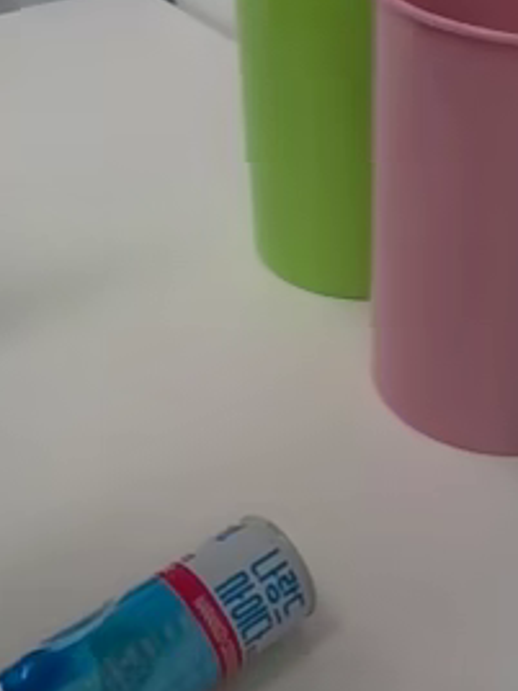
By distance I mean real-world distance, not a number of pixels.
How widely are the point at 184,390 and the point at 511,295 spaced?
0.203 m

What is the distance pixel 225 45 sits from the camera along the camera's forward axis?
100.7cm

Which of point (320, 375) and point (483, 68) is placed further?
point (320, 375)

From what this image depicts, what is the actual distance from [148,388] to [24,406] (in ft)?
0.225

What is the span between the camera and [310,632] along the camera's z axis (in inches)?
17.59

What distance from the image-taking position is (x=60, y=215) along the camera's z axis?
760 millimetres

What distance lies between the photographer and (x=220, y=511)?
512mm

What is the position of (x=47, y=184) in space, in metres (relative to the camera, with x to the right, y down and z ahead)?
(-0.153, -0.115, 0.796)

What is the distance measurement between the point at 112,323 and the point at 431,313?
0.223 meters

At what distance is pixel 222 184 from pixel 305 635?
1.401 feet

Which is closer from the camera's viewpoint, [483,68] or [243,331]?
[483,68]

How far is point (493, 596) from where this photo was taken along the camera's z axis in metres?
0.457

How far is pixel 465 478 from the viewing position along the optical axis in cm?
52.3

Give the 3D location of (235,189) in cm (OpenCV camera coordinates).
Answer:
(-1.5, -11.3, 78.2)

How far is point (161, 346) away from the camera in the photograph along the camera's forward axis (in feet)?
2.061

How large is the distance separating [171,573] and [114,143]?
510 millimetres

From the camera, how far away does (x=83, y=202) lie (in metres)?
0.773

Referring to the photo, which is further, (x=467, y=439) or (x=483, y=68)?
(x=467, y=439)

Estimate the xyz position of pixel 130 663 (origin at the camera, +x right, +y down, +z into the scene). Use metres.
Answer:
(-0.050, 0.122, 0.385)

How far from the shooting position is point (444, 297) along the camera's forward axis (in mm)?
500

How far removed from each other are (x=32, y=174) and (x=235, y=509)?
1.289 ft

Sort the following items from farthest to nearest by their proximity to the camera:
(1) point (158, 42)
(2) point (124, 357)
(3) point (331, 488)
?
(1) point (158, 42) > (2) point (124, 357) > (3) point (331, 488)

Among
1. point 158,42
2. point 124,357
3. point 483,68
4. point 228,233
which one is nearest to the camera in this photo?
point 483,68
